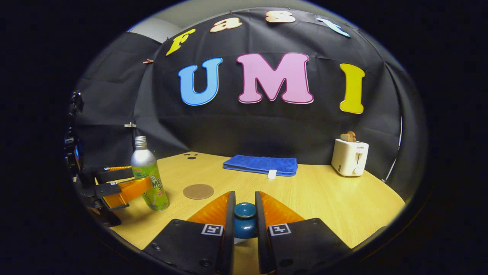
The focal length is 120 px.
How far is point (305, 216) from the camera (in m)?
0.208
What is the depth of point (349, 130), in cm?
47.6
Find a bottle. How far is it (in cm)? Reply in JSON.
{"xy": [143, 159], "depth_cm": 17.5}
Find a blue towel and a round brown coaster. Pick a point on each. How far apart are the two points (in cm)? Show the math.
Blue towel: at (258, 164), depth ≈ 58.3 cm
Round brown coaster: at (197, 191), depth ≈ 33.7 cm
Difference in the image plane ≈ 22.1 cm
Depth difference = 58.3 − 33.7 = 24.6 cm
Total distance = √(difference in the image plane² + depth difference²) = √(22.1² + 24.6²) = 33.1 cm
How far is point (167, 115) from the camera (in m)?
0.866
